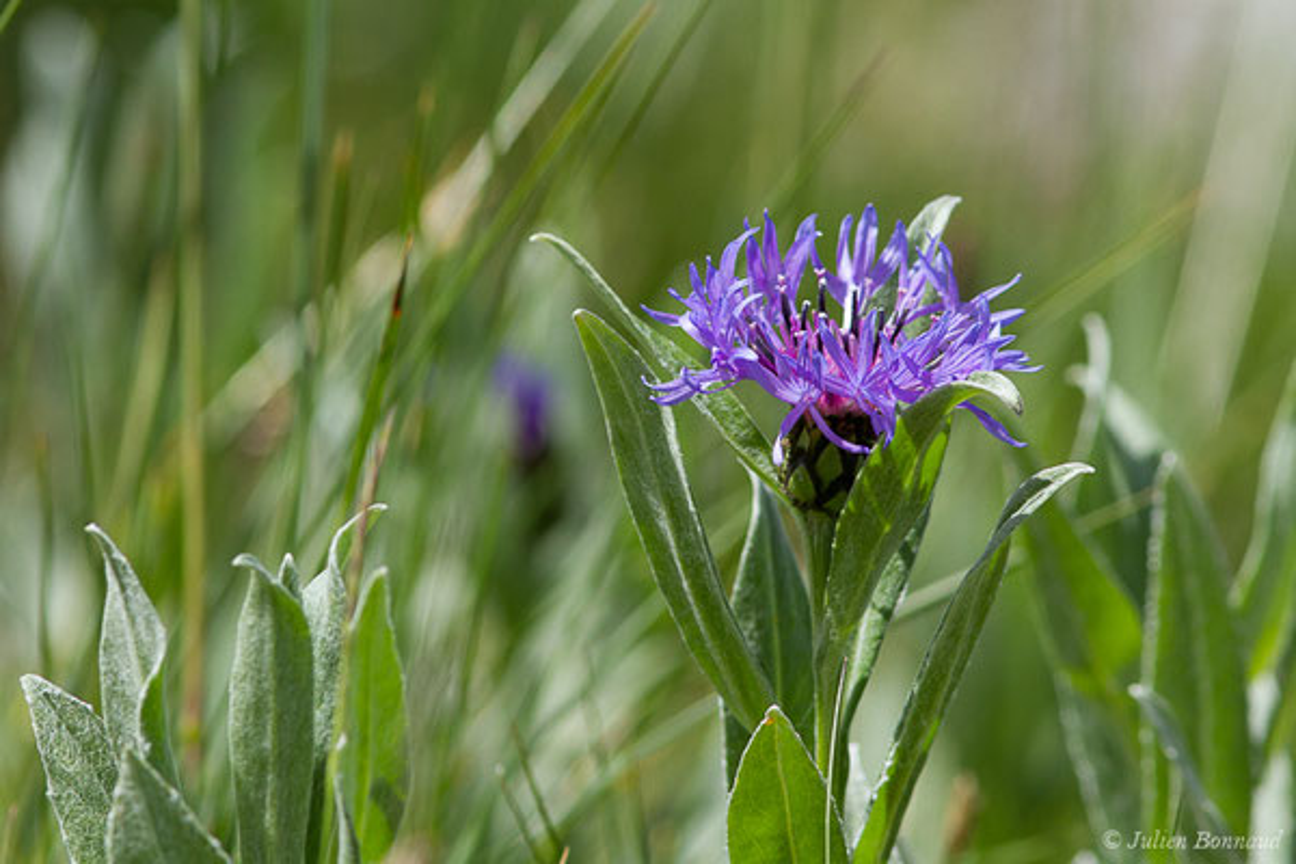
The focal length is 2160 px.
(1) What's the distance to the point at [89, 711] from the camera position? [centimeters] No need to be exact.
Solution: 28
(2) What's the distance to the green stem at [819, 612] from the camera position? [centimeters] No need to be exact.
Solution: 29
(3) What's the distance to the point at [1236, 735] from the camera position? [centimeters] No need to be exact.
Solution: 37
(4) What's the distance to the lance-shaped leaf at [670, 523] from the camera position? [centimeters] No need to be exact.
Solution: 29
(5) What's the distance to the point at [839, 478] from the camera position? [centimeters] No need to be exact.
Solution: 28
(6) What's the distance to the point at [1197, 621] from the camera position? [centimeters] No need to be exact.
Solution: 36
